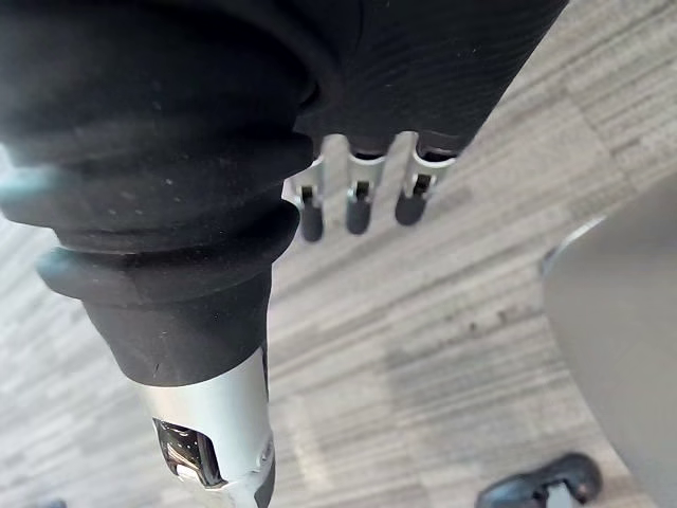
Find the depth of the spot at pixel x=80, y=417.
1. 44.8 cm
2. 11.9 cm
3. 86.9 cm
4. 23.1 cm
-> 3
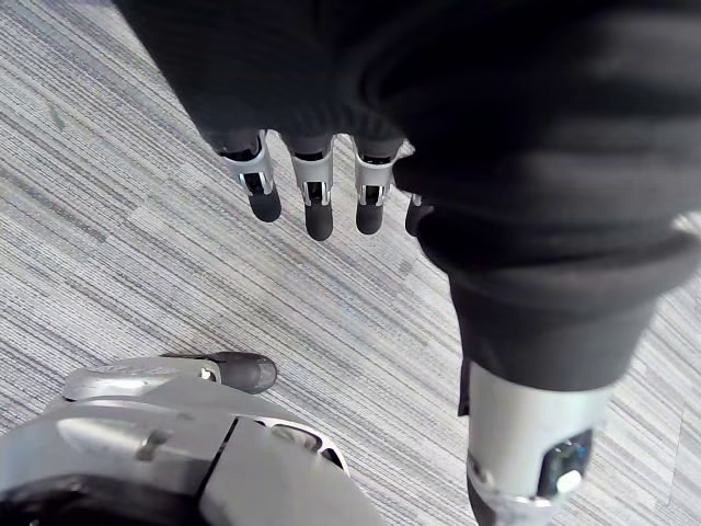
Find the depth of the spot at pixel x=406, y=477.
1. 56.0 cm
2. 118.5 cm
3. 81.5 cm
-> 1
